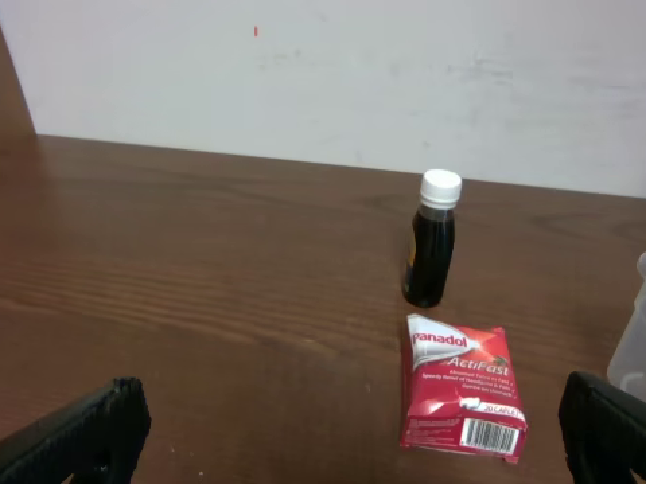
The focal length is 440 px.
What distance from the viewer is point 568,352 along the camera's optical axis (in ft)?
1.07

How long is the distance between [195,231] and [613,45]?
50.3cm

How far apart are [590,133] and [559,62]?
0.10 meters

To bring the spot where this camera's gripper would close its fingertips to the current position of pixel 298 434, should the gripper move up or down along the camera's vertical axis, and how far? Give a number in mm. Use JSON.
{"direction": "down", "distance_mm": 83}

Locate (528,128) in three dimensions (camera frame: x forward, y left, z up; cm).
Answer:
(53.7, -25.9, 14.4)

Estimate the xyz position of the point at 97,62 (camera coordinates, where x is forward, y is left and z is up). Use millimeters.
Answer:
(603, 305, 243)

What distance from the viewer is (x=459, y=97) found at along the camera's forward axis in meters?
0.53

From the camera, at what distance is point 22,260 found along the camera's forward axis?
0.41 metres

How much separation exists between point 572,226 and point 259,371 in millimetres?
397

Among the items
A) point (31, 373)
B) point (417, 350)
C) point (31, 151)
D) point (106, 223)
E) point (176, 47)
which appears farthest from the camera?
point (31, 151)

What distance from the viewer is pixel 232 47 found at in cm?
55.7

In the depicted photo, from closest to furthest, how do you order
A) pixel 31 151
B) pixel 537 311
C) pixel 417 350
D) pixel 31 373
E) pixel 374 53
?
pixel 417 350 < pixel 31 373 < pixel 537 311 < pixel 374 53 < pixel 31 151

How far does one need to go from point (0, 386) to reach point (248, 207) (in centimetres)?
28.2

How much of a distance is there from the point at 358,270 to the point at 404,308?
0.06 metres

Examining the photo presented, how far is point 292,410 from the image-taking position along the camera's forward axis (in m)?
0.28

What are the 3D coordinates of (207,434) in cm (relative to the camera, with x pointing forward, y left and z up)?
(26.4, 6.9, -11.6)

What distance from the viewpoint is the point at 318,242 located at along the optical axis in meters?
0.45

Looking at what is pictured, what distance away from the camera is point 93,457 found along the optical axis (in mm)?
79

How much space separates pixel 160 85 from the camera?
1.978ft

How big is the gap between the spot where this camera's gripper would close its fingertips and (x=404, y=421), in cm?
18.1

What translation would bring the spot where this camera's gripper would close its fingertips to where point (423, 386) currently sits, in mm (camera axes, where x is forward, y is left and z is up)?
(159, -55, -51)

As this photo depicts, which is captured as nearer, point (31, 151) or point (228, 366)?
point (228, 366)

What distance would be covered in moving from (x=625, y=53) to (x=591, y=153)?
4.75 inches

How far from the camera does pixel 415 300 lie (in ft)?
1.20

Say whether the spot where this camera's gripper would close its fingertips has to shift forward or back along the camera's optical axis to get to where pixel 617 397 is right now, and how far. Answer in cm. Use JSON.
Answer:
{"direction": "back", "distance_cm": 2.4}

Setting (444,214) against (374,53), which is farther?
(374,53)

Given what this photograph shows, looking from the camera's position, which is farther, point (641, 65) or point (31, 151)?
point (31, 151)
